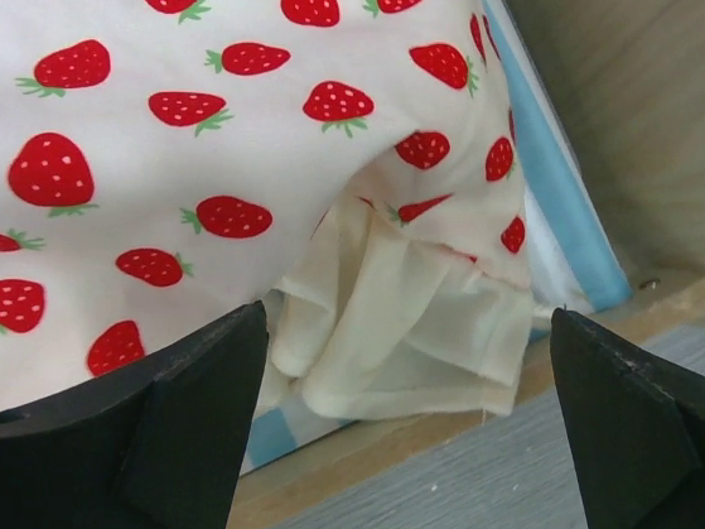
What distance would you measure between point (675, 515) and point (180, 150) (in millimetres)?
117

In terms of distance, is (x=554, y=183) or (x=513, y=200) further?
(x=554, y=183)

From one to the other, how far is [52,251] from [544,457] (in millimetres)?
287

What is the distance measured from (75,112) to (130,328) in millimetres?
57

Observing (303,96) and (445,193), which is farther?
(445,193)

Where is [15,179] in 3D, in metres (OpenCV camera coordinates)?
(-0.068, -0.017, 0.119)

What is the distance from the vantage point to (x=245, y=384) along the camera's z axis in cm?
13.6

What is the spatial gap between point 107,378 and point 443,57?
0.111m

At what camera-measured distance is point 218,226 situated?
137mm

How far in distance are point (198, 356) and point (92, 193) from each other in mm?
45

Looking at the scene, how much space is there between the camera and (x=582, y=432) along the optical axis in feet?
0.384

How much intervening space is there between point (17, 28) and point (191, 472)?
109mm

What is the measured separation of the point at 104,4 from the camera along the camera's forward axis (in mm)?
141

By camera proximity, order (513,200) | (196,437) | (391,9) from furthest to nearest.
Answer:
(513,200) → (391,9) → (196,437)

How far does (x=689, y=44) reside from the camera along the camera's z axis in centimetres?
16.1

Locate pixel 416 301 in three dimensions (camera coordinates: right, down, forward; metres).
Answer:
(0.022, 0.012, 0.186)

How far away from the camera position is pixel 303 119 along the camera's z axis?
0.129 meters

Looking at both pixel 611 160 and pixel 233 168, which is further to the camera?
pixel 611 160

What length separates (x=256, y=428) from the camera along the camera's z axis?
23.2 cm

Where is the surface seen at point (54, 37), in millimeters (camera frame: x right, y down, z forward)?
(-70, -54, 136)

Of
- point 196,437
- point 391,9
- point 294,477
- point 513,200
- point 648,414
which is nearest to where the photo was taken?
point 648,414

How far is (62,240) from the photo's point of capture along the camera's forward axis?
5.32 inches

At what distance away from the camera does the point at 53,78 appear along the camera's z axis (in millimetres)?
132
